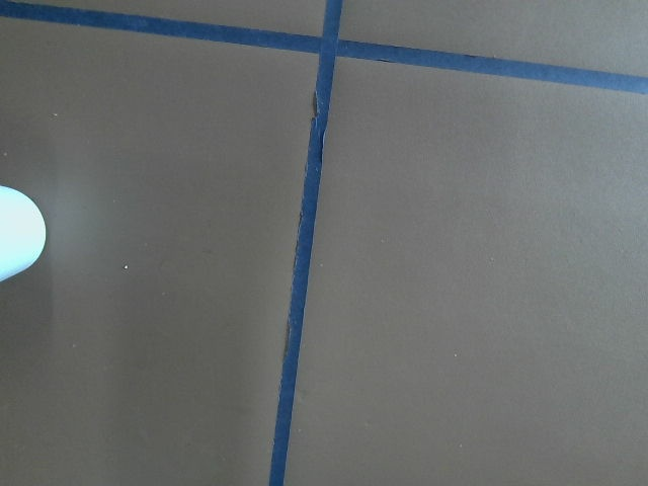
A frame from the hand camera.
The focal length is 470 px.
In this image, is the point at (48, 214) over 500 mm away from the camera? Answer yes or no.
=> no
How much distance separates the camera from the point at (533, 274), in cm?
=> 30.9
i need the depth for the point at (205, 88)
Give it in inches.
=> 11.7
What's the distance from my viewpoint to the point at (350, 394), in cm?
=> 31.8
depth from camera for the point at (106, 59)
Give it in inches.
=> 11.6
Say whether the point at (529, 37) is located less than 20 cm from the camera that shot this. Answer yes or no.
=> no
